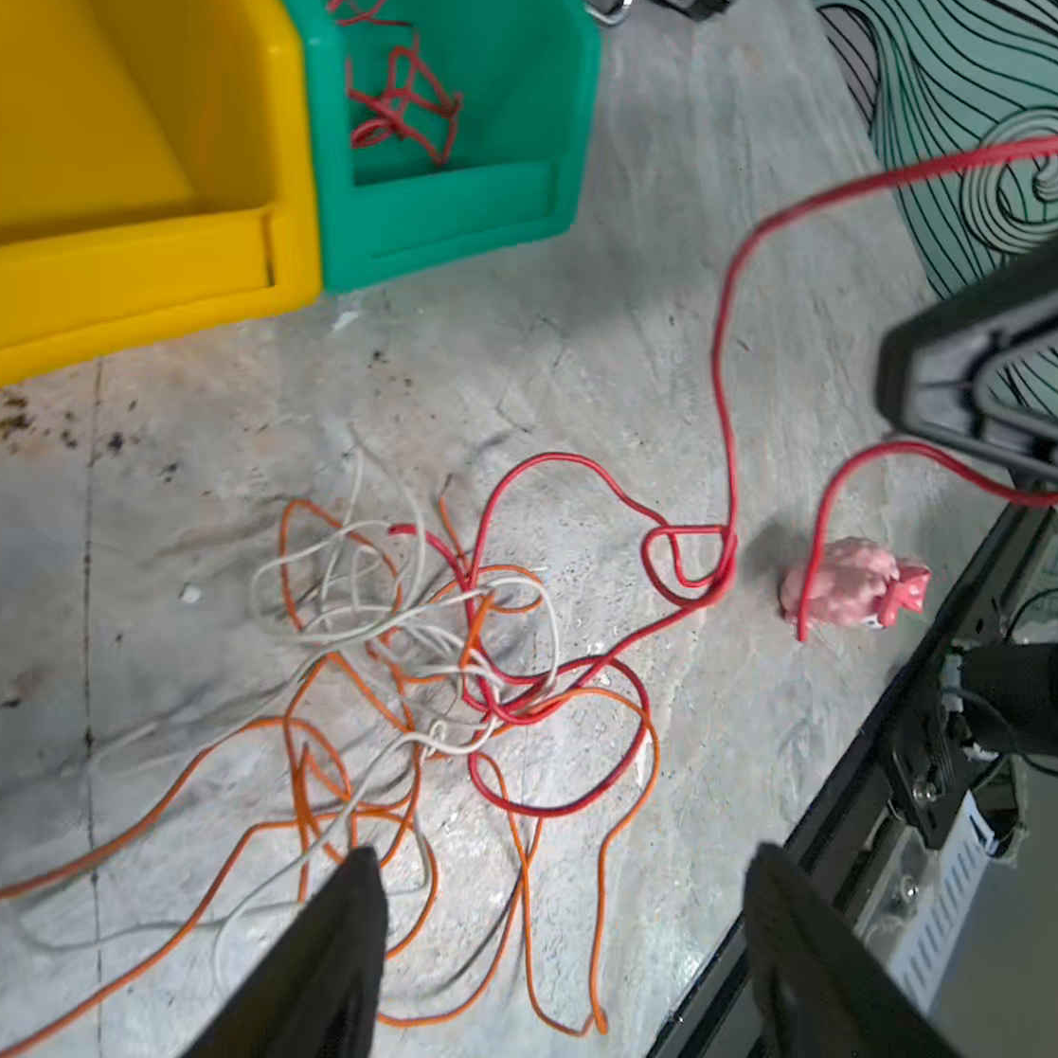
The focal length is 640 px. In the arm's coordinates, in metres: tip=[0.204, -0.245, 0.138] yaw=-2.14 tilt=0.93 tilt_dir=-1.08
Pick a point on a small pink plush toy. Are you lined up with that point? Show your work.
Small pink plush toy: at (865, 586)
Going straight down, the gripper lands at: (324, 799)
Gap right in the picture ≈ 0.220 m
Gap up in the picture ≈ 0.075 m
Picture right, in the arm's axes = (cos(yaw), sin(yaw)) = (cos(-2.14), sin(-2.14)) = (-0.539, -0.842)
Picture up, in the arm's axes = (-sin(yaw), cos(yaw)) = (0.842, -0.539)
Move = gap right * picture right + gap up * picture up = 0.220 * (-0.539, -0.842) + 0.075 * (0.842, -0.539) = (-0.055, -0.226) m
Goal = tip + move = (0.204, -0.245) + (-0.055, -0.226) = (0.149, -0.471) m
Distance to move = sqrt((-0.055)^2 + (-0.226)^2) = 0.233 m
Lined up (within 0.02 m)? 0.233 >= 0.02, so no
